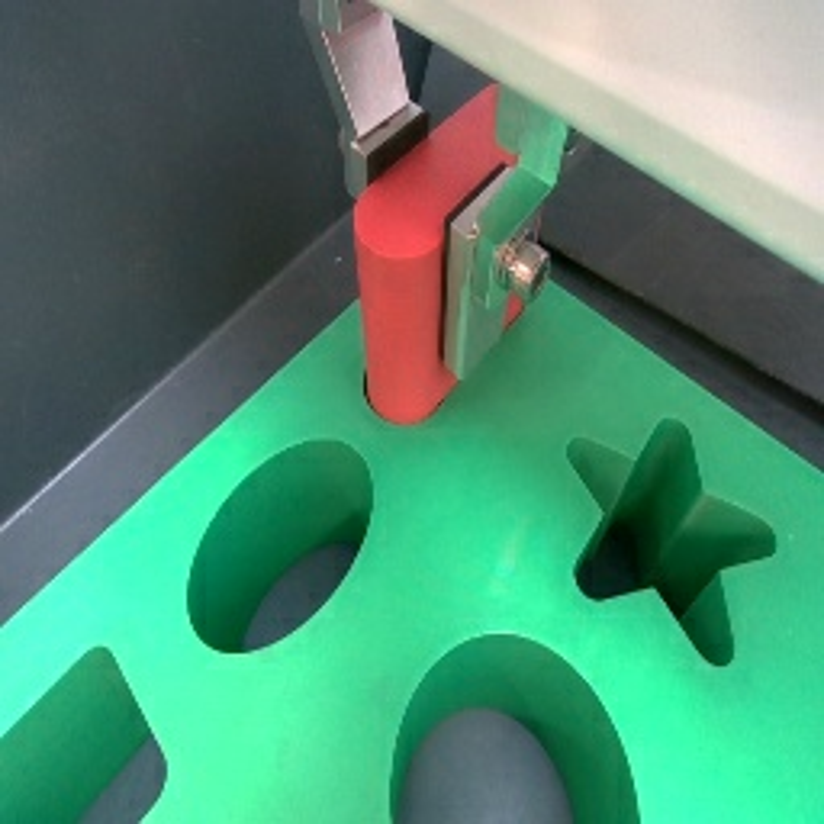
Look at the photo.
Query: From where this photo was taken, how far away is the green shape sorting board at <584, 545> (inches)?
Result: approx. 5.0 in
